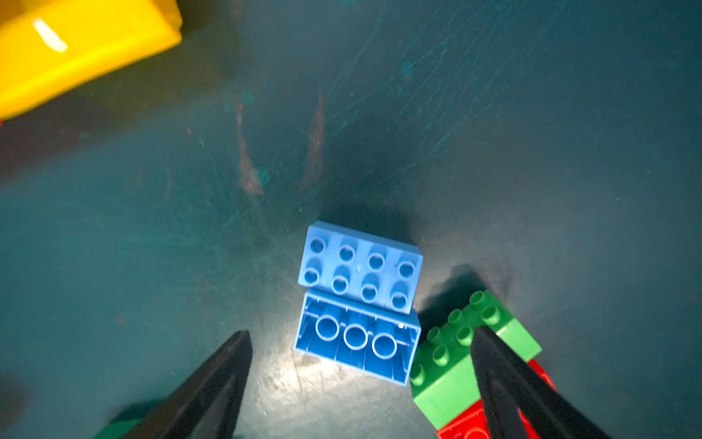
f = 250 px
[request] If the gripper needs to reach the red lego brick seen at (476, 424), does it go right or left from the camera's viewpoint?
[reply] Right.
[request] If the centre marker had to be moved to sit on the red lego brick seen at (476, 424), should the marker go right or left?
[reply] Right.
